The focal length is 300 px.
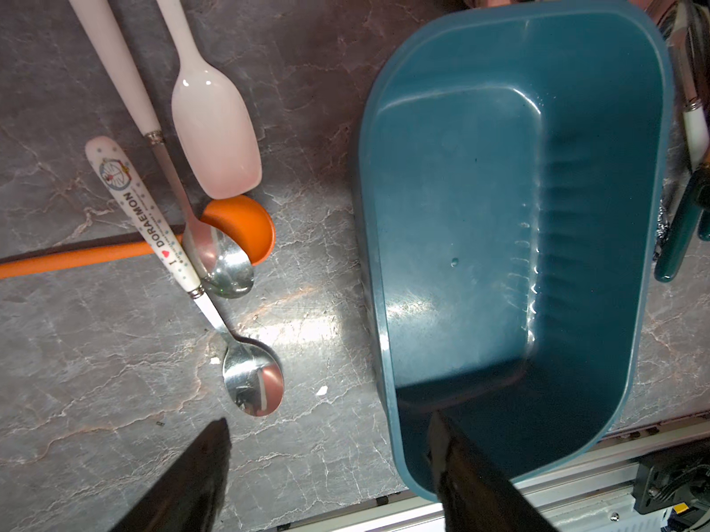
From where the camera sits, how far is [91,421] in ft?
0.59

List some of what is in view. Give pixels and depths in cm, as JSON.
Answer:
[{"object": "orange spoon", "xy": [240, 221], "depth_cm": 16.4}, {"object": "Doraemon spoon", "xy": [140, 216], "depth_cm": 14.1}, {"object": "pink spoon", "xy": [213, 138], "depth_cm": 15.0}]

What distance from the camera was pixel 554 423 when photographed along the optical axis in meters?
0.23

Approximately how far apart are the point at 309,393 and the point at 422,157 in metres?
0.17

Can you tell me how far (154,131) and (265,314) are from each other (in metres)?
0.12

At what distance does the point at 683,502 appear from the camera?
1.228ft

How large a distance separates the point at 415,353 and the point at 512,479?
0.09 m

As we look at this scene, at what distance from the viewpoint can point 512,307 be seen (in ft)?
0.80

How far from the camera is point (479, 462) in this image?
0.246 ft

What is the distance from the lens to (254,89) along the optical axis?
16.2cm

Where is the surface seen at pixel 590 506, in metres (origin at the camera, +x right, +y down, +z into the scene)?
(0.255, 0.246, 0.349)

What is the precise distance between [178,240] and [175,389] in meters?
0.10

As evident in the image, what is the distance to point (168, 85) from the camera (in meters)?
0.15

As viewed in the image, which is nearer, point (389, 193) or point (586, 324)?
point (389, 193)

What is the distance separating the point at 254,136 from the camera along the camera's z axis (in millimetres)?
155

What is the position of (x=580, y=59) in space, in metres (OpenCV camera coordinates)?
(0.120, -0.103, 0.169)

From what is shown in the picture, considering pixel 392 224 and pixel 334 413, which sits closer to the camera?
pixel 392 224

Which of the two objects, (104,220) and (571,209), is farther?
(571,209)
